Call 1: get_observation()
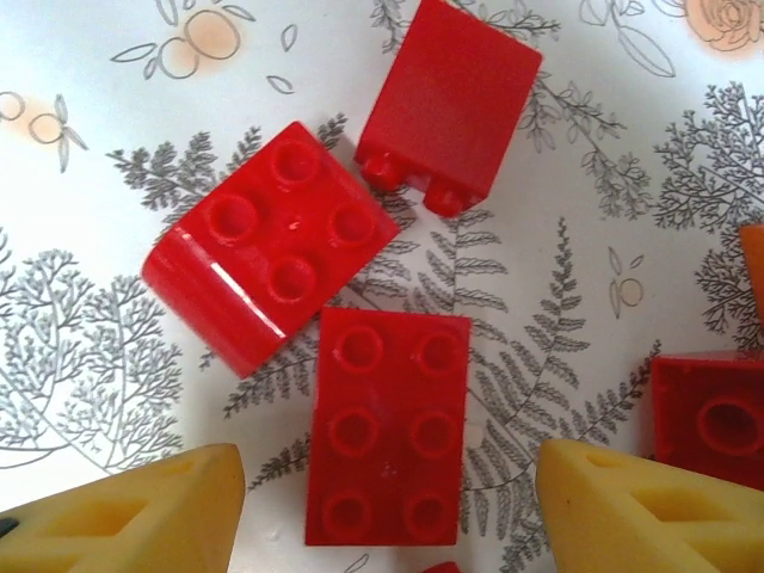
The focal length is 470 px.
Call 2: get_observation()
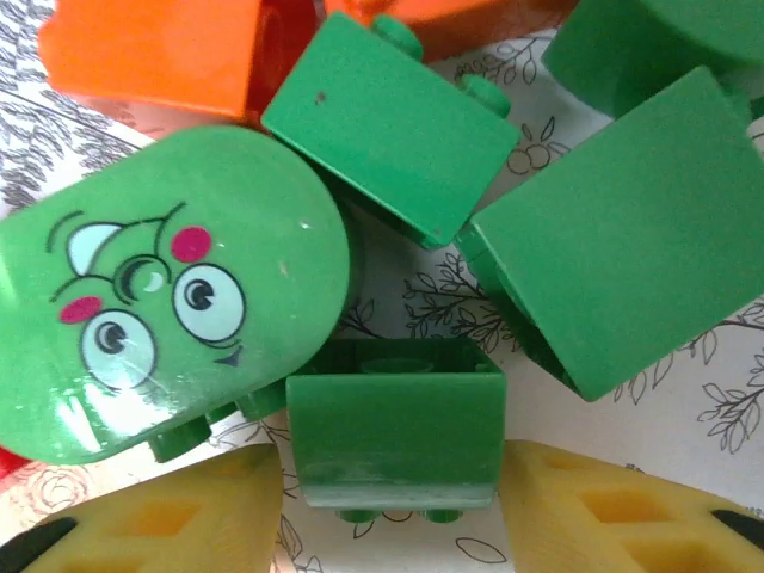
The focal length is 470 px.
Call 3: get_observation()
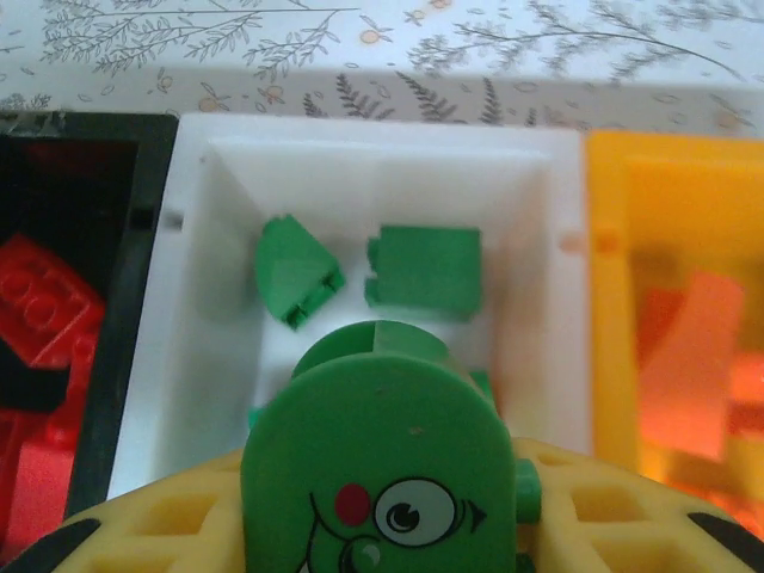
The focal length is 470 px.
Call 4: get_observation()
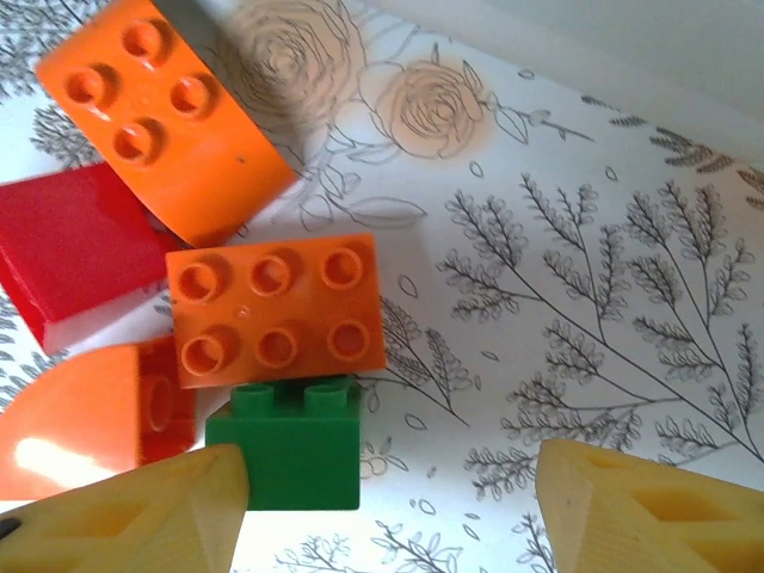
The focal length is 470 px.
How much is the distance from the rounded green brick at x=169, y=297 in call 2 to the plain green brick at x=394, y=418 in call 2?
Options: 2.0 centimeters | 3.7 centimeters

3.7 centimeters

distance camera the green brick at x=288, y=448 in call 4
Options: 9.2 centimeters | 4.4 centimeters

9.2 centimeters

